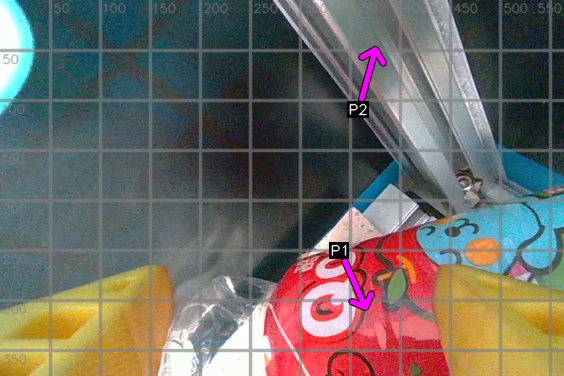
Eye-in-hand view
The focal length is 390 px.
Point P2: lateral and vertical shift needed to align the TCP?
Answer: right by 0.02 metres, up by 0.04 metres
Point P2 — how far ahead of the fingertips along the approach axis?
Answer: 0.06 metres
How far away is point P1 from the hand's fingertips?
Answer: 0.02 metres
